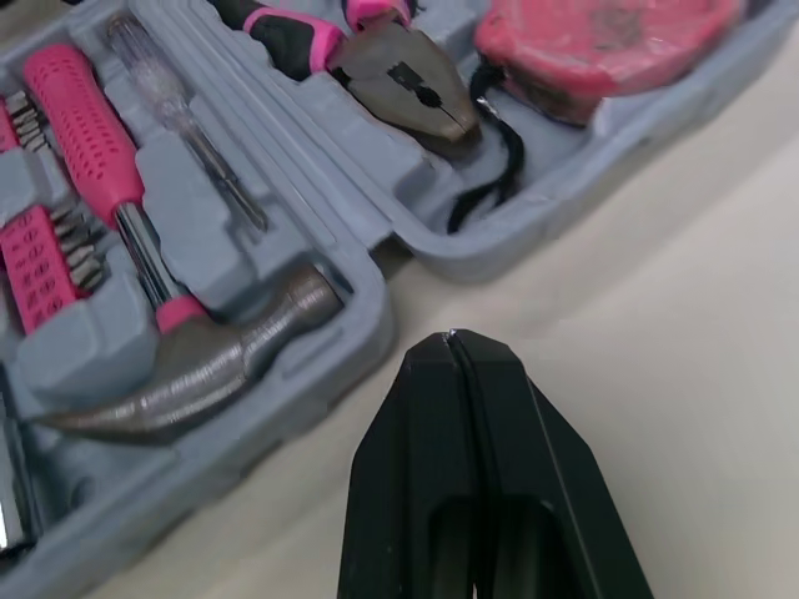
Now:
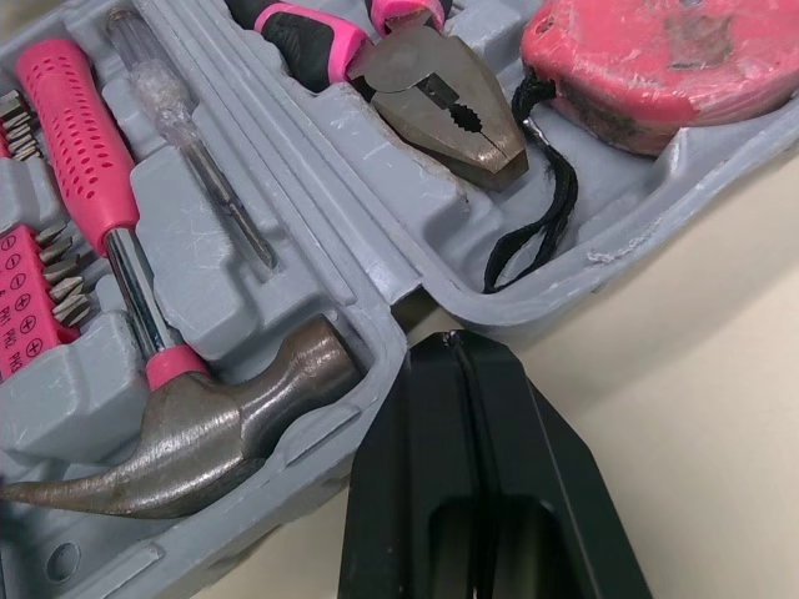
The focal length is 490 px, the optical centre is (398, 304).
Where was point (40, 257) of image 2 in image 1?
[55, 232]
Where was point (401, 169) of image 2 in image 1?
[375, 140]
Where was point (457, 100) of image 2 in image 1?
[421, 83]
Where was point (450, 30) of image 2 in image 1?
[414, 26]
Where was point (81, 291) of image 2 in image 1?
[94, 258]
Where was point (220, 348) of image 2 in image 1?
[222, 296]
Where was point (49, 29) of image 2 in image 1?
[53, 36]
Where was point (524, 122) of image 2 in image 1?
[479, 101]
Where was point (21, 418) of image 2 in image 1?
[46, 363]
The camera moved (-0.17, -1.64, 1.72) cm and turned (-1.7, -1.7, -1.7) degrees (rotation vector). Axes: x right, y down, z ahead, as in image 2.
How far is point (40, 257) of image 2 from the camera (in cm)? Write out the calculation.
In image 1: (55, 232)
Lens distortion: small
With the camera's turn undone = (55, 232) rotated by (1.7, 1.7, 1.7) degrees = (77, 209)
Parallax in y = 209 - 257 = -48 px
Pixels from centre = 209 - 304 = -95 px
Depth = (focal length × move down - pixels from centre × move ahead) / parallax = (490 × (-1.64) - (-95) × 1.72) / (-48) = (-803.6 - (-163.4)) / (-48) = -640.2 / (-48) = 13.3 cm
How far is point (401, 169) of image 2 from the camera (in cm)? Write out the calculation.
In image 1: (375, 140)
Lens distortion: small
With the camera's turn undone = (375, 140) rotated by (1.7, 1.7, 1.7) degrees = (395, 123)
Parallax in y = 123 - 169 = -46 px
Pixels from centre = 123 - 304 = -181 px
Depth = (focal length × move down - pixels from centre × move ahead) / parallax = (490 × (-1.64) - (-181) × 1.72) / (-46) = (-803.6 - (-311.32)) / (-46) = -492.28 / (-46) = 10.7 cm
